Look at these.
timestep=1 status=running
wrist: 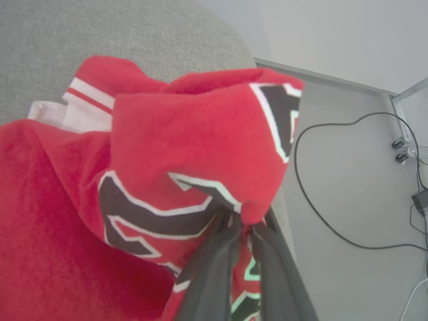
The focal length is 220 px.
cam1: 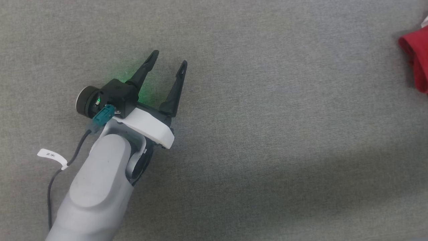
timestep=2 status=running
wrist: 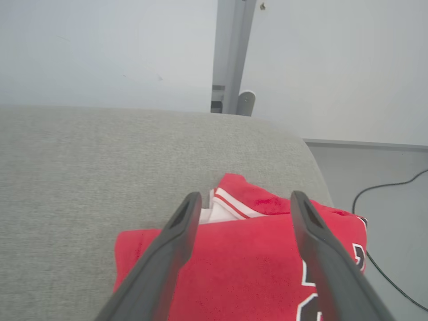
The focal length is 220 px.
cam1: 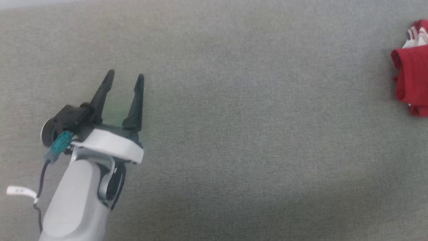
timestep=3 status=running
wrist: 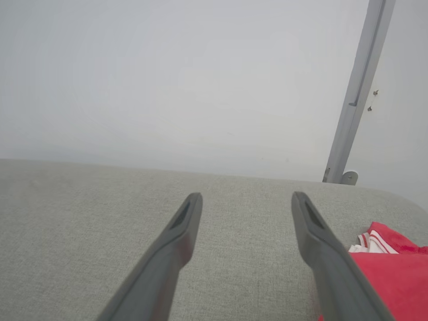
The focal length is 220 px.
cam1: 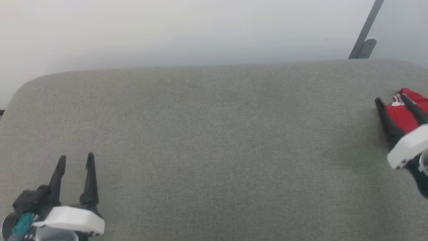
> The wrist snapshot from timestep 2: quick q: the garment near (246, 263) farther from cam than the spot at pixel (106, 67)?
No.
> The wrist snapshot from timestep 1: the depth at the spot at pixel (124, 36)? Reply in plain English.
The depth is 247 millimeters.
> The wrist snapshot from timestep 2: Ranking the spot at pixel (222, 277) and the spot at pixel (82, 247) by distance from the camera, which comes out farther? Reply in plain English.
The spot at pixel (82, 247) is deeper.
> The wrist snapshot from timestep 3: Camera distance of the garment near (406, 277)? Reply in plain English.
About 185 millimeters from the camera.
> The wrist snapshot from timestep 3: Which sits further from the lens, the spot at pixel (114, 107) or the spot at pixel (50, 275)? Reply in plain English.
The spot at pixel (114, 107) is farther.
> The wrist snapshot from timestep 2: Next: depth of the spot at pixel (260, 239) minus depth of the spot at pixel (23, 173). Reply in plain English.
Roughly -76 millimeters.
